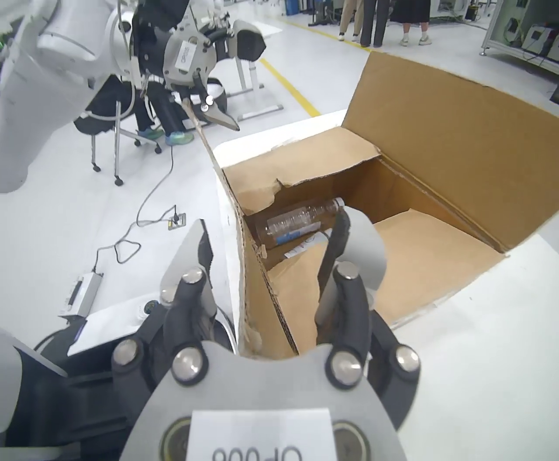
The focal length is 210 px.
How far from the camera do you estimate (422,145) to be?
0.259m

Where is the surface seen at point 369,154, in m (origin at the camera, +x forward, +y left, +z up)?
(0.308, -0.149, 0.104)

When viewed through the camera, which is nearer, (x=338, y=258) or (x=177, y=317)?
(x=177, y=317)

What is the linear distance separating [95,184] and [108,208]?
1.360ft

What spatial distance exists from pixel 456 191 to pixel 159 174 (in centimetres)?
187.3

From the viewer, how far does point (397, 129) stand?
0.936 feet

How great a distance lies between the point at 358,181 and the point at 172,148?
1.980 m

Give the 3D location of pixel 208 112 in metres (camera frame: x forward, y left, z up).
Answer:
(0.276, 0.082, 0.149)

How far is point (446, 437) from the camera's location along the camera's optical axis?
0.222 m

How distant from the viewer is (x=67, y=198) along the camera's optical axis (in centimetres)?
167.5

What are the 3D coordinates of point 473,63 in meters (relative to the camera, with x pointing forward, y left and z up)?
(2.105, -2.348, 1.848)

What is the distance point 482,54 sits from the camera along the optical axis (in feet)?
7.294

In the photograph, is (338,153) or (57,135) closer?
(338,153)

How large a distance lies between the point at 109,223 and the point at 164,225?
435 millimetres

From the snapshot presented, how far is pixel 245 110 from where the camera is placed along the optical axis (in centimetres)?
217.6

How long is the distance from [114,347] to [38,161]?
2.832 m

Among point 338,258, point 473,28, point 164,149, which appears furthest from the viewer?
point 473,28

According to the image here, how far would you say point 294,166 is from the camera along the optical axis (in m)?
0.320

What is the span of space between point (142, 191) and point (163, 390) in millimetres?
1829

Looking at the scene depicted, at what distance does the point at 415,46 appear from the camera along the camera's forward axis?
103.56 inches

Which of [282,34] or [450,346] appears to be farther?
[282,34]

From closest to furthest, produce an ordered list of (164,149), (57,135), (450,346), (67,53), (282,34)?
1. (67,53)
2. (450,346)
3. (164,149)
4. (57,135)
5. (282,34)

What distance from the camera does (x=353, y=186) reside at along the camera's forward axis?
0.385 meters
